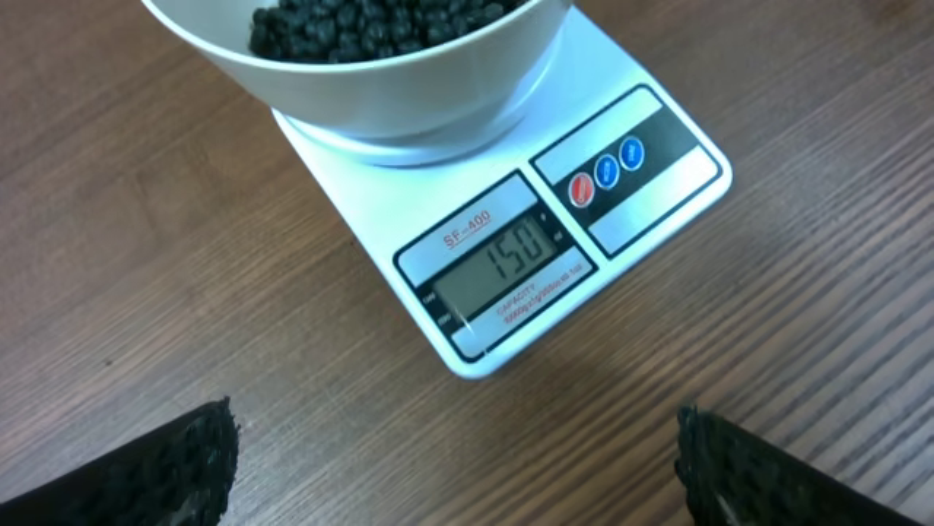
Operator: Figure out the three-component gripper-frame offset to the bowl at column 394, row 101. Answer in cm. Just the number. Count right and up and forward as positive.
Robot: -2.3, +5.3, +8.5
